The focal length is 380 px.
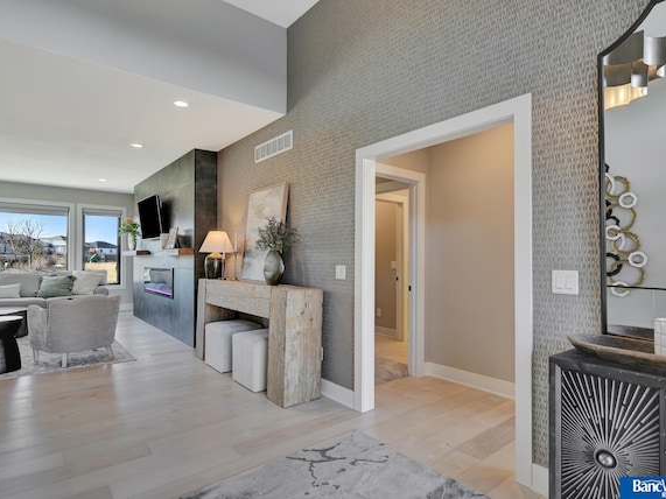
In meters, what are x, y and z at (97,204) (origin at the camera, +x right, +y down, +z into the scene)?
(-5.09, -0.97, 8.22)

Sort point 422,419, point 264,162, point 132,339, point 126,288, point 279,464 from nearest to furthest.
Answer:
point 279,464 < point 422,419 < point 264,162 < point 132,339 < point 126,288

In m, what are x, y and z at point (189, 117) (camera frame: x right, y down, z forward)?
(-1.51, -1.39, 4.00)

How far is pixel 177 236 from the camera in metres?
5.69

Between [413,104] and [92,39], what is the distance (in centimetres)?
247

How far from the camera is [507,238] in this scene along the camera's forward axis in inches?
135

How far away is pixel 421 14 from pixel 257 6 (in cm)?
185

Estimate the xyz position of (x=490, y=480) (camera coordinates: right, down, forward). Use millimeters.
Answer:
(859, 1264, 2079)

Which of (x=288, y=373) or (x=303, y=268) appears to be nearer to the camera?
(x=288, y=373)

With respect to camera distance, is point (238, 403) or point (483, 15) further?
point (238, 403)

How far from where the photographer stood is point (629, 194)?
171 centimetres

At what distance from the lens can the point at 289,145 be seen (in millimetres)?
3978

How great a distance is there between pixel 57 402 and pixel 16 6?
3.01 meters

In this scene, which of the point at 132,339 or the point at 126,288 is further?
the point at 126,288

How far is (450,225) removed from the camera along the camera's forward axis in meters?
3.85

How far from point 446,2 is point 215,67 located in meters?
2.08

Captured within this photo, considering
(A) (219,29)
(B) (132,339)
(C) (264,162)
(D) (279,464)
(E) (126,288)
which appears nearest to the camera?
(D) (279,464)

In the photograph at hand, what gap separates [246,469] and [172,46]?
3.30m

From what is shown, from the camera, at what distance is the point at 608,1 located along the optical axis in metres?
1.80

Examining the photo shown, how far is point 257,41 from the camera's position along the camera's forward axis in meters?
3.83

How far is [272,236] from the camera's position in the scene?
3.74 metres

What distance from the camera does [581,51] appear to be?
1.88 metres

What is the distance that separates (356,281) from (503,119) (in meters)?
1.57
